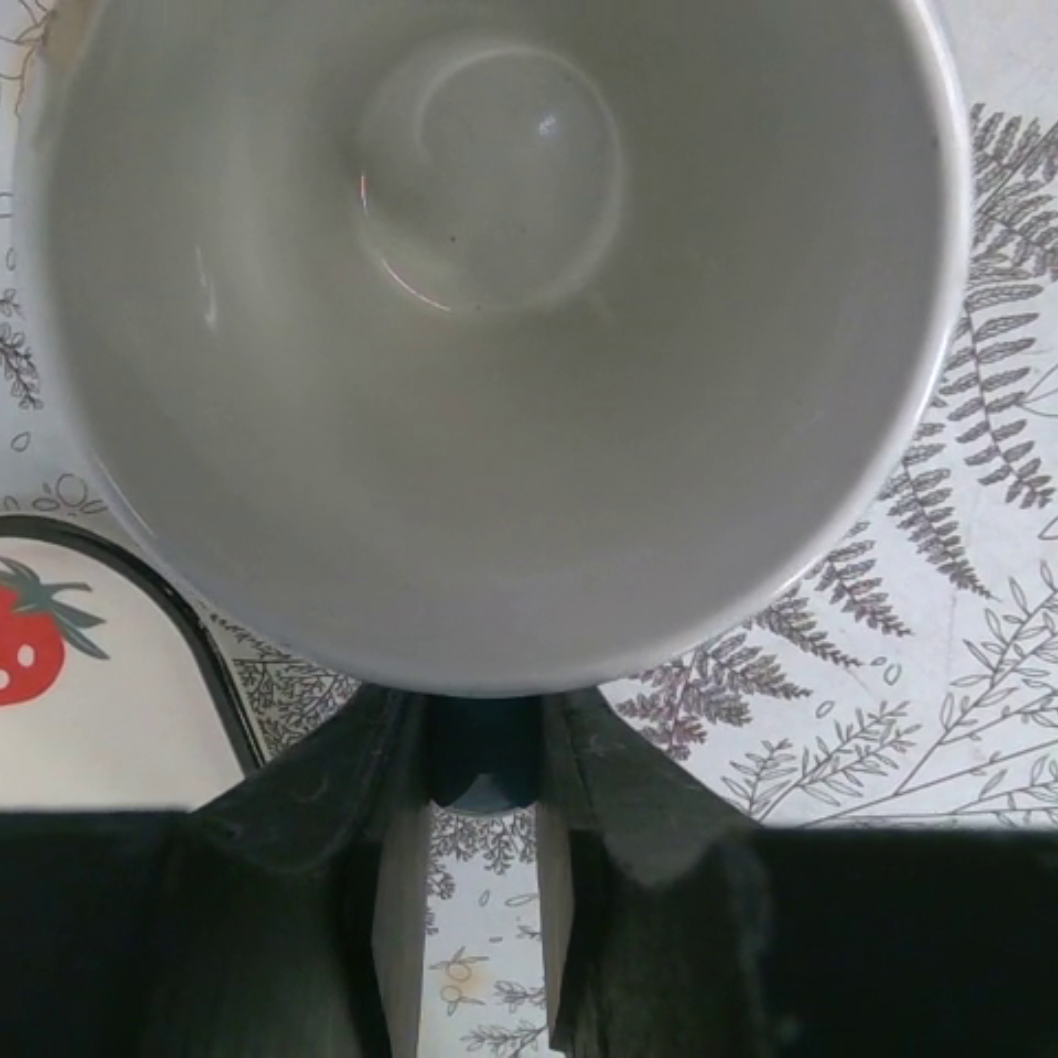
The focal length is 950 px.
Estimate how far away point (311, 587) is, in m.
0.098
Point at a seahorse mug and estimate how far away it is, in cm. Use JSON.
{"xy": [490, 270], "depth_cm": 13.8}
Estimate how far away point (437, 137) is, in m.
0.135
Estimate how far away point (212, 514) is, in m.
0.097
